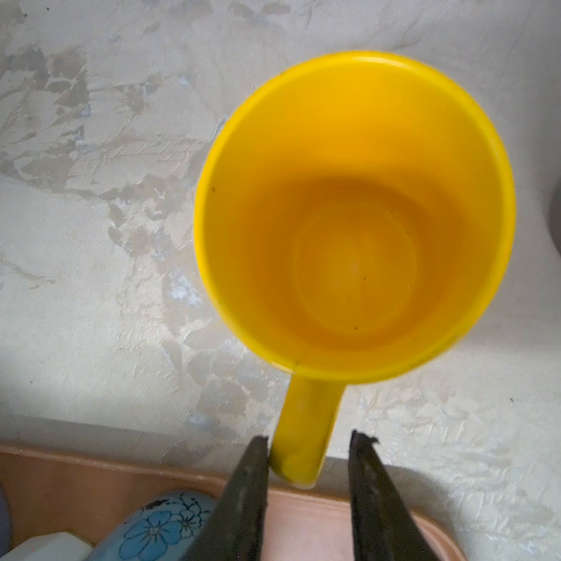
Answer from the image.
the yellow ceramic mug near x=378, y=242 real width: 78 mm
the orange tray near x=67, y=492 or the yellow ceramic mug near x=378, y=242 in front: The yellow ceramic mug
